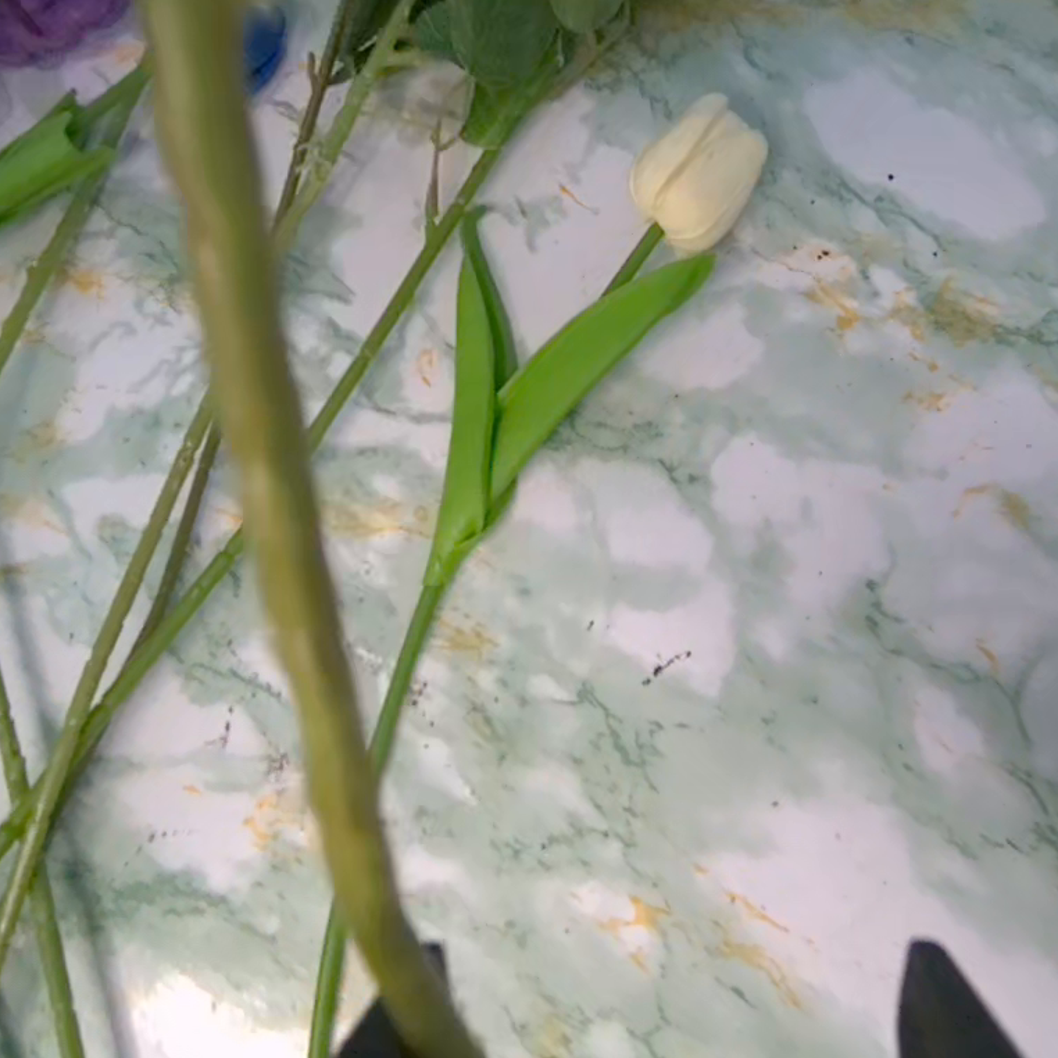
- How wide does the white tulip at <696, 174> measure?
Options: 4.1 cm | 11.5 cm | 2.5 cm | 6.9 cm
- 4.1 cm
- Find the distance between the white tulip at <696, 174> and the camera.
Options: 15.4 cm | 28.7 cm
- 28.7 cm
